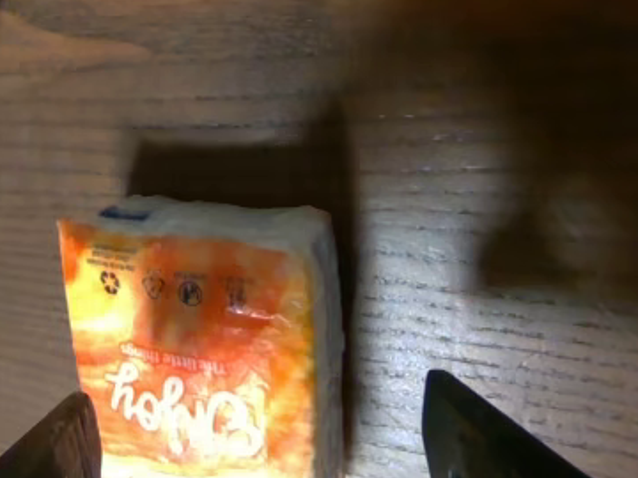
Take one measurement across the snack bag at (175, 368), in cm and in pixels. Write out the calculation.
Real span ≈ 5.1 cm
Edge pixels: (78, 372), (338, 363)
Apparent span = √((338 − 78)² + (372 − 363)²) = 260 px
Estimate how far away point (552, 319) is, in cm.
10.3
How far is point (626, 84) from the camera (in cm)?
8.5
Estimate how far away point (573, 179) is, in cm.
9.3
